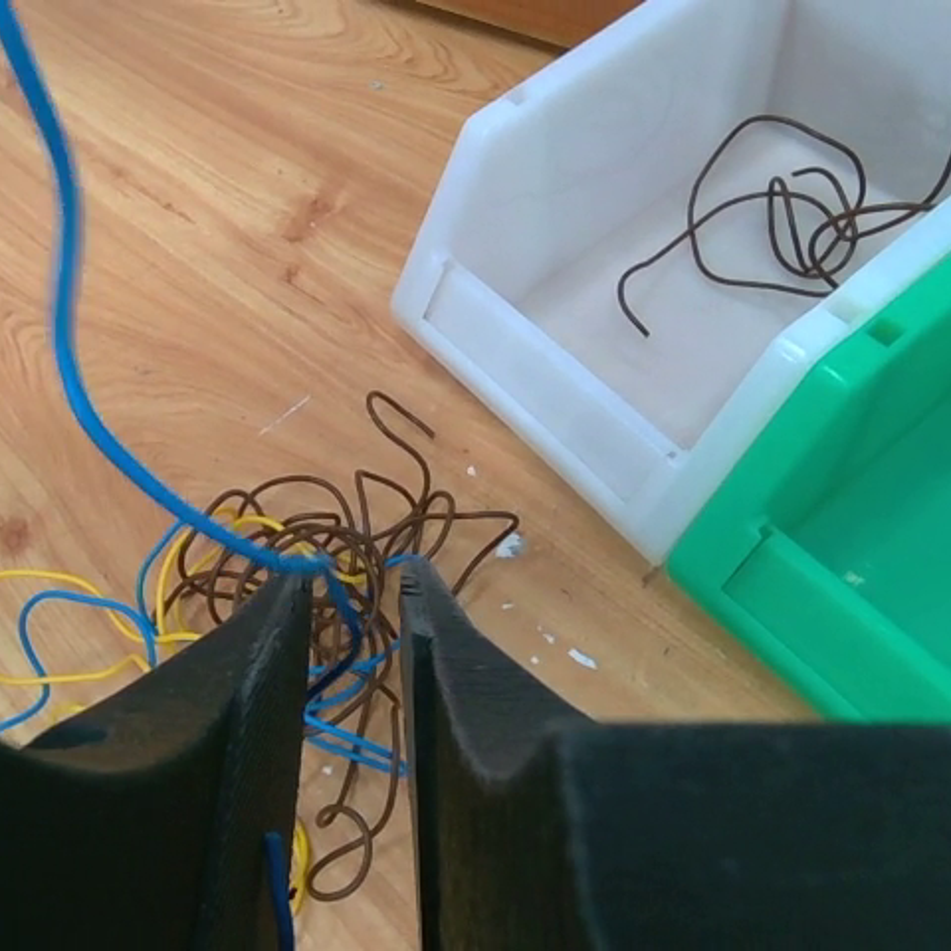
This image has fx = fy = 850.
If the white bin at [841, 48] were pushed sideways toward the image's nearest edge, would it go left or right? -> Right
After a quarter turn to the left, which edge would the white bin at [841, 48] be closer to, the top or bottom? -> Top
